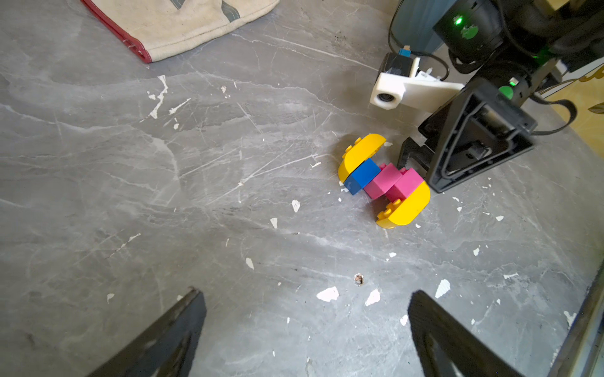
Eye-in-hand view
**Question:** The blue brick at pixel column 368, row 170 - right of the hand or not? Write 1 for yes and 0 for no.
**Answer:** 1

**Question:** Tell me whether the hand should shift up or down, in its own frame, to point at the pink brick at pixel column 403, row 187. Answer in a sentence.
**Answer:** In the end effector's frame, pointing straight at the pink brick at pixel column 403, row 187 requires the gripper to move down.

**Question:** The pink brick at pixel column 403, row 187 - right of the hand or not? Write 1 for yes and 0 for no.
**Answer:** 1

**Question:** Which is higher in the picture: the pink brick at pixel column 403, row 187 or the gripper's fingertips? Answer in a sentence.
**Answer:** In the picture, the pink brick at pixel column 403, row 187 appears higher than the gripper's fingertips.

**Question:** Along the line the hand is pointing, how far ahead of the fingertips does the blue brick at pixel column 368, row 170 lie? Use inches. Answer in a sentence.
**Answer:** Only counting the approach direction, the blue brick at pixel column 368, row 170 is forward of the fingertip plane by 6.2 inches.

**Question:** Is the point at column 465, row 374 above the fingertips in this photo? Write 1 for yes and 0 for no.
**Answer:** 0.

